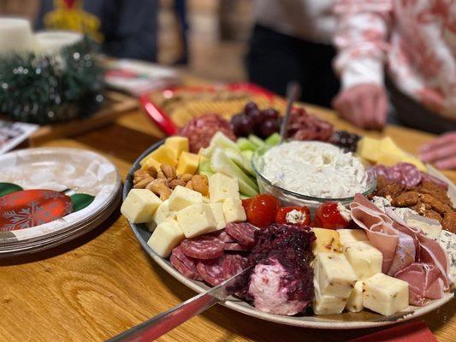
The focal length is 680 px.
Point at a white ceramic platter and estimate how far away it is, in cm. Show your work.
Location: (277, 318)
Edges: (131, 226), (426, 313)
Size in the image = √((426 − 131)² + (313 − 226)²) = 308 px
Physical size ≈ 25.7 cm
Depth = focal length × physical size / size in the image = 680 × 25.7 / 308 = 56.7 cm
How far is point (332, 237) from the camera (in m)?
0.619
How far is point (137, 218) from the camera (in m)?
0.649
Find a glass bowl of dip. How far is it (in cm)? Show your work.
Location: (299, 196)
Edges: (257, 178), (371, 192)
Size in the image = √((371 − 257)² + (192 − 178)²) = 115 px
Physical size ≈ 11.5 cm
Depth = focal length × physical size / size in the image = 680 × 11.5 / 115 = 68.0 cm
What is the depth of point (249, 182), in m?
0.735
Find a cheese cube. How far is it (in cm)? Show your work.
Location: (385, 294)
Edges: (363, 289), (407, 299)
Size in the image = √((407 − 363)² + (299 − 289)²) = 45 px
Physical size ≈ 3.8 cm
Depth = focal length × physical size / size in the image = 680 × 3.8 / 45 = 57.4 cm
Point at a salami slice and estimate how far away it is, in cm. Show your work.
Location: (203, 247)
Edges: (180, 246), (222, 247)
Size in the image = √((222 − 180)² + (247 − 246)²) = 42 px
Physical size ≈ 3.7 cm
Depth = focal length × physical size / size in the image = 680 × 3.7 / 42 = 59.9 cm
